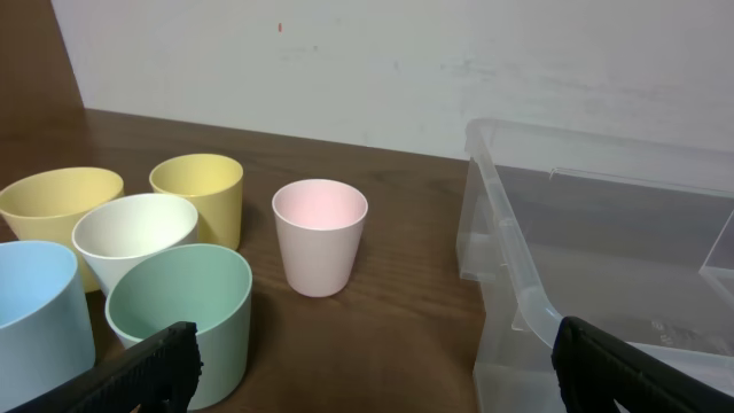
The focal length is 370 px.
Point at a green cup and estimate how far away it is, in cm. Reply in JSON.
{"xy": [189, 285], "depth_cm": 25.5}
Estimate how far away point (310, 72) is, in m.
0.57
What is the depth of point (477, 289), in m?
0.36
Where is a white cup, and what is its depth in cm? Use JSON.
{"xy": [141, 224], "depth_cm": 29.2}
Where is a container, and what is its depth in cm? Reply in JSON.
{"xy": [594, 240], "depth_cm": 41.9}
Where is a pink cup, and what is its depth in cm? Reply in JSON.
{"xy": [319, 207], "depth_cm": 34.3}
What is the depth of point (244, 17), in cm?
54.4
